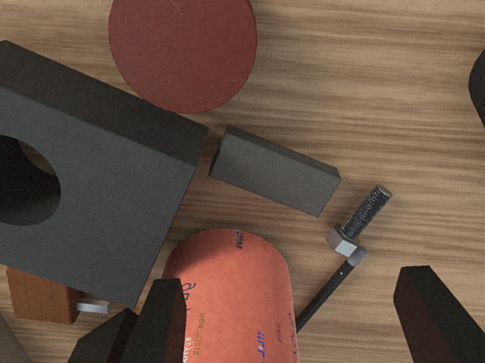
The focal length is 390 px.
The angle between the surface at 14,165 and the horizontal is 90°.
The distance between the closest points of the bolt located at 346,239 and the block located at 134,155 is 80 millimeters.
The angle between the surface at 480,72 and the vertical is 0°.
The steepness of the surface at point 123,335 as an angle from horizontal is 90°.
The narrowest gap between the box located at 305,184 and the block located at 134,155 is 8 millimeters.
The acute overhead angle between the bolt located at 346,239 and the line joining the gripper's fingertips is 58°.
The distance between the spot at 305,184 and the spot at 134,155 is 82 millimeters.
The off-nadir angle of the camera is 28°.
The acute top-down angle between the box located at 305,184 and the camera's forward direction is 70°.
